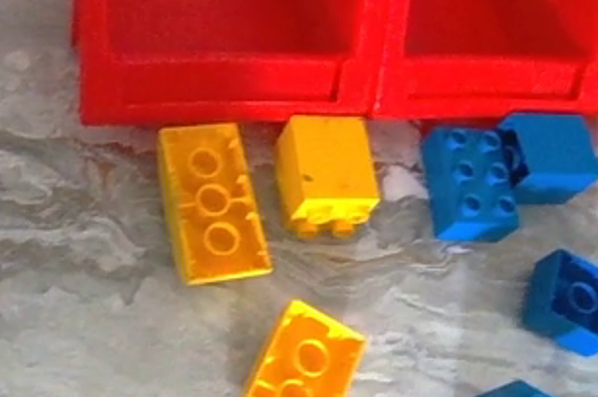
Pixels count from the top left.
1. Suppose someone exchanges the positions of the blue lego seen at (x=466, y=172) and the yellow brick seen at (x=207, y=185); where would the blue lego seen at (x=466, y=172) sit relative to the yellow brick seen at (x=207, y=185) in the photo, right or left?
Left
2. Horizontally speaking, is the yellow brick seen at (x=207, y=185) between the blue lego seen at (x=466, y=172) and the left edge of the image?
Yes
